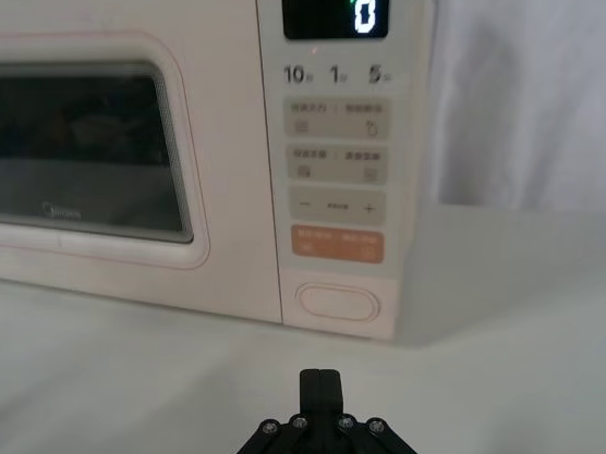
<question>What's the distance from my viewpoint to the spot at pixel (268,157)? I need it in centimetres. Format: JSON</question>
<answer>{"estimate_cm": 25.6}</answer>
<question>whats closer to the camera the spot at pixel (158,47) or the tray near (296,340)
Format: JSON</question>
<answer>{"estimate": null}</answer>
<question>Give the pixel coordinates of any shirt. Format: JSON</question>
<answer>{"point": null}</answer>
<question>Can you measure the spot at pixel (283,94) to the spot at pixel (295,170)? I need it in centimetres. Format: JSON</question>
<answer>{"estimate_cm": 4.4}</answer>
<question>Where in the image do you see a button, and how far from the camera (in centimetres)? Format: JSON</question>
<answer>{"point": [335, 299], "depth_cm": 29.4}</answer>
